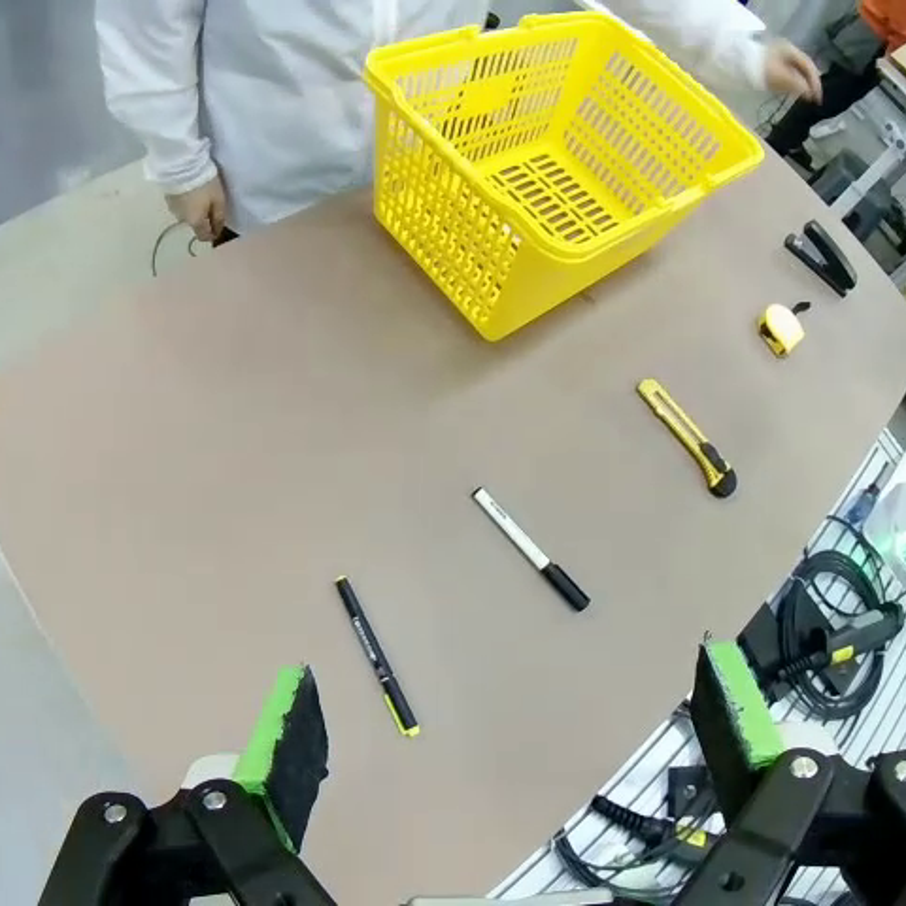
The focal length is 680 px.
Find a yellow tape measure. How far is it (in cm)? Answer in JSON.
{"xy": [780, 331], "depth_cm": 75.3}
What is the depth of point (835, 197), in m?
2.11
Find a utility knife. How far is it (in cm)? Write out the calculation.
Location: (686, 435)
Edges: (647, 379), (731, 493)
Apparent size = √((731 - 647)² + (493 - 379)²) = 142 px
Real size ≈ 14.4 cm
Depth = focal length · real size / apparent size = 680 · 14.4 / 142 = 69.0 cm
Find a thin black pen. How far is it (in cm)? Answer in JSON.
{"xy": [374, 654], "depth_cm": 50.3}
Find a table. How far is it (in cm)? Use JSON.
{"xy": [197, 474], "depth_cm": 52.4}
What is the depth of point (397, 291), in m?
0.64
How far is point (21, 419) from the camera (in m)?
0.50
